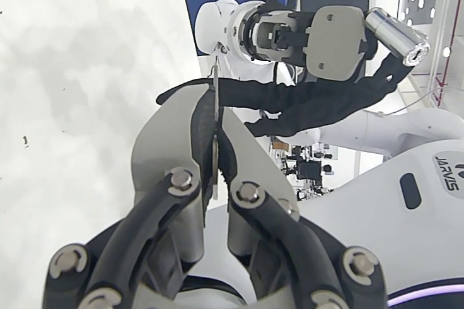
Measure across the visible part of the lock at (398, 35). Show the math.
True size ≈ 5.4 cm
Edges: (371, 9), (422, 58)
Apparent size = √((422 - 371)² + (58 - 9)²) = 71 px
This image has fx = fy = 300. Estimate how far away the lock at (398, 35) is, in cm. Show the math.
Depth = focal length × true size / apparent size = 300 × 5.4 / 71 = 22.8 cm
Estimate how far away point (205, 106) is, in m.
0.12
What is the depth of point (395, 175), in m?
0.47
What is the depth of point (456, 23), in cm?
591.0
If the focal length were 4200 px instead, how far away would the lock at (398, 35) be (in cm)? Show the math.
Depth = focal length × true size / apparent size = 4200 × 5.4 / 71 = 319.4 cm
